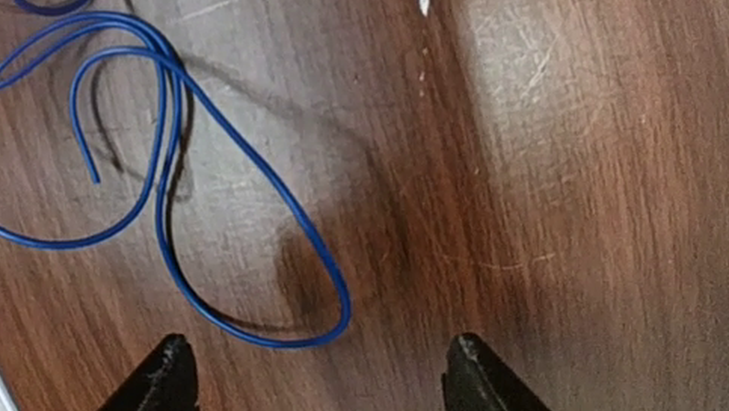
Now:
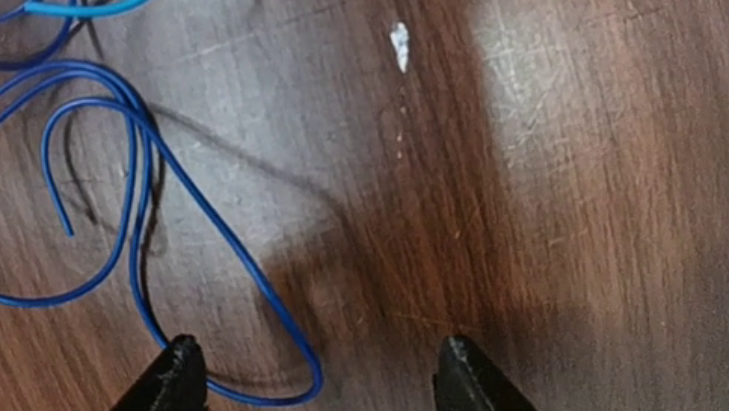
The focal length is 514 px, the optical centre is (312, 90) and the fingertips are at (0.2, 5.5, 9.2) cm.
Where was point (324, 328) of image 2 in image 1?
[348, 268]
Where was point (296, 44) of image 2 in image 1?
out of view
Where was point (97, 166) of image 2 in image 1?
[124, 114]
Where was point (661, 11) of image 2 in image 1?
out of view
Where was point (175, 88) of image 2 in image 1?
[206, 34]
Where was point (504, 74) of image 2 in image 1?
[518, 19]
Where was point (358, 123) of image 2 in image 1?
[383, 64]
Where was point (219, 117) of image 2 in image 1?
[249, 61]
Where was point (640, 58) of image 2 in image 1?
[642, 6]
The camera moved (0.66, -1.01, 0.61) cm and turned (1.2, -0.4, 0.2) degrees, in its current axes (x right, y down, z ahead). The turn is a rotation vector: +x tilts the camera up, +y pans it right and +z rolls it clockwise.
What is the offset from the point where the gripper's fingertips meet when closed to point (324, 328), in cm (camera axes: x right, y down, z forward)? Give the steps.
Match in image 1: (348, 268)
Lens distortion: too large to triangulate
Estimated depth ~ 10.7 cm
Right of the camera ~ 0.3 cm
Down from the camera ~ 5.4 cm
From the fingertips = (right, down, depth) - fingertips = (0.3, 5.4, 10.7) - (0.2, 5.5, 9.2) = (0.1, -0.1, 1.5) cm
Between the fingers? maybe
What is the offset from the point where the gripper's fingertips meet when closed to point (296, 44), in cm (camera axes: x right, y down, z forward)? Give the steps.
Match in image 1: out of view, so can't triangulate
Estimated depth ~ 10.5 cm
Right of the camera = (x - centre x) * depth / focal length = (296 - 312) * 10.5 / 514 = -0.3 cm
Down from the camera = (y - centre y) * depth / focal length = (44 - 90) * 10.5 / 514 = -0.9 cm
From the fingertips = (right, down, depth) - fingertips = (-0.3, -0.9, 10.5) - (0.2, 5.5, 9.2) = (-0.5, -6.4, 1.3) cm
Between the fingers? no
